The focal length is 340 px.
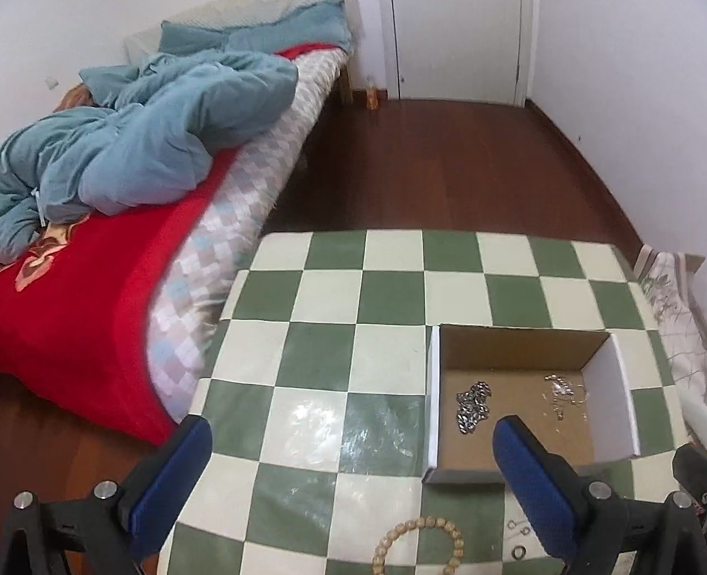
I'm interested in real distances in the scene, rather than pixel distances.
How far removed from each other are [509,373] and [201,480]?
325mm

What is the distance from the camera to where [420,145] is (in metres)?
1.559

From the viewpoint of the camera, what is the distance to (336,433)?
29.3cm

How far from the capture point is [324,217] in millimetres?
1229

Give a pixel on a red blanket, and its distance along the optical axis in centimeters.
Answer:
(59,301), 38.6 centimeters

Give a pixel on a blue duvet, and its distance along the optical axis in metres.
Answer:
[137,140], 0.422 metres

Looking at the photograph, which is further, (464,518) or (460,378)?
(460,378)

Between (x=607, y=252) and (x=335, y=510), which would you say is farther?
(x=607, y=252)

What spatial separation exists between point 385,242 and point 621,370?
1.067ft

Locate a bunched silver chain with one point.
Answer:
[472, 413]

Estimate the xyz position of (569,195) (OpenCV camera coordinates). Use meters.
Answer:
(0.940, -0.424, 1.240)

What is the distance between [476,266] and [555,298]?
109 mm

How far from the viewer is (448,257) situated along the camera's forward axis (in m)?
0.424

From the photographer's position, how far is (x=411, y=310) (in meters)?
0.376

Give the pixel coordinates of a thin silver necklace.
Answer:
(562, 393)

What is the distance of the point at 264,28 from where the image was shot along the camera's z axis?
5.039 ft

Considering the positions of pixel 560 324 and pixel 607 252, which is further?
pixel 607 252

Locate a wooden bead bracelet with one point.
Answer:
[418,558]

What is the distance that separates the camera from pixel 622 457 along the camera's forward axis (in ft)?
0.625

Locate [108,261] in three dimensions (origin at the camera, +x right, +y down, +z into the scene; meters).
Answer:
(-0.372, -0.047, 0.420)

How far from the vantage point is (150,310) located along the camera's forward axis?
0.377 m

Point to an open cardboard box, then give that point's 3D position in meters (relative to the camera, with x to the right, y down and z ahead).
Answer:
(435, 385), at (0.061, 0.072, 0.242)

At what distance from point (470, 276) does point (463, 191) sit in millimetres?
993
